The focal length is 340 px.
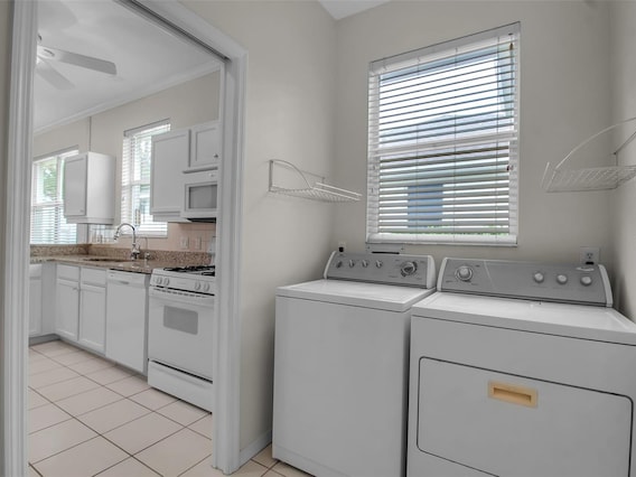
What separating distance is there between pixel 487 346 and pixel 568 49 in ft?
5.54

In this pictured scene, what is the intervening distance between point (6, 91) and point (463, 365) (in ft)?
6.01

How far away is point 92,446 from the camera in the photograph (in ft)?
6.64

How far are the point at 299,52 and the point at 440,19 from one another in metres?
0.94

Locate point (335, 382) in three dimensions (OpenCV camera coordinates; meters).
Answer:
(0.09, 0.71, 1.69)

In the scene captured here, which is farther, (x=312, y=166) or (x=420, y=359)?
(x=312, y=166)

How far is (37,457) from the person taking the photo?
191 centimetres

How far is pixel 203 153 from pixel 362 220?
1.44 m

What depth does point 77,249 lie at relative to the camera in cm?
472

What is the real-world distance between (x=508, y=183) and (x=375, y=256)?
906mm

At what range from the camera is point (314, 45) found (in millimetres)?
2385

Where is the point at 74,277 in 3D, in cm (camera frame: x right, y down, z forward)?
(-251, 40, 357)

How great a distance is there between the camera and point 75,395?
2661 millimetres

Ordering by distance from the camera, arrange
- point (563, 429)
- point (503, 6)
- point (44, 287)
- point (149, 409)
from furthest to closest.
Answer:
point (44, 287) → point (149, 409) → point (503, 6) → point (563, 429)

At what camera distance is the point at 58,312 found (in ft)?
12.6

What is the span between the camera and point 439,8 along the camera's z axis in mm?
2235

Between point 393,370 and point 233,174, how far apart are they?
1.23 m

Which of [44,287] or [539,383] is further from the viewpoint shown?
[44,287]

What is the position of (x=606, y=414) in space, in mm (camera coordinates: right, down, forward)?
(994, 608, 1182)

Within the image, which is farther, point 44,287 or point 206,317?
point 44,287

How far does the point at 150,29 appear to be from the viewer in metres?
2.75

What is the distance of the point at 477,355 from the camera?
1.38m

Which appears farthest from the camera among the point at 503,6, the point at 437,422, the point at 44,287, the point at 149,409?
the point at 44,287
